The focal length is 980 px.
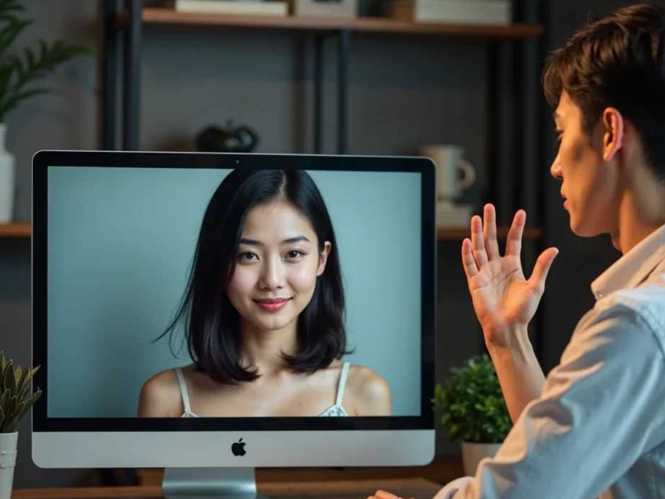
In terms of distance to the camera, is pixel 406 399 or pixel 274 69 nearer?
pixel 406 399

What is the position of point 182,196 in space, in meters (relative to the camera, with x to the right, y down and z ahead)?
(-0.24, -0.09, 1.57)

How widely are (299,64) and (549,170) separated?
75 centimetres

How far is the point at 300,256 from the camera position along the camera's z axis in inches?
62.6

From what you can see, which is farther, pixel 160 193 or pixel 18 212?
pixel 18 212

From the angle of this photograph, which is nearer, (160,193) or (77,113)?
(160,193)

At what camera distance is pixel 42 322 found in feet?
5.07

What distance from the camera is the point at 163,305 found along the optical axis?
61.8 inches

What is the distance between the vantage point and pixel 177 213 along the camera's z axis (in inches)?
61.8

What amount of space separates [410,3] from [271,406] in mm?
1359

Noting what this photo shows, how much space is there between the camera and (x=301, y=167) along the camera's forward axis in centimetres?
159

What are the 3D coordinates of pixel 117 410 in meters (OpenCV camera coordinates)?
(-0.34, 0.26, 1.56)

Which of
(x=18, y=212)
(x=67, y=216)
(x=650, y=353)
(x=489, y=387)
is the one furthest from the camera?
(x=18, y=212)

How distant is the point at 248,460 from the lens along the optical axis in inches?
61.9

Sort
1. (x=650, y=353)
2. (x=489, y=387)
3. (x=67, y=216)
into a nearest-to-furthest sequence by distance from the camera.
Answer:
(x=650, y=353), (x=67, y=216), (x=489, y=387)

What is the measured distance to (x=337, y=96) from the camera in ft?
8.91

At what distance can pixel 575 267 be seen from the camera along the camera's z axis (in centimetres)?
280

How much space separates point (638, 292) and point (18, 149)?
1959 mm

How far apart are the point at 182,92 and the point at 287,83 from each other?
290 millimetres

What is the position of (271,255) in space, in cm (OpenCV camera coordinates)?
(-10, 1, 158)

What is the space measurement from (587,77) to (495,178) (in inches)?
64.0

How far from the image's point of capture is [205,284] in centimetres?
157

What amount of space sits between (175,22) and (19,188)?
0.61m
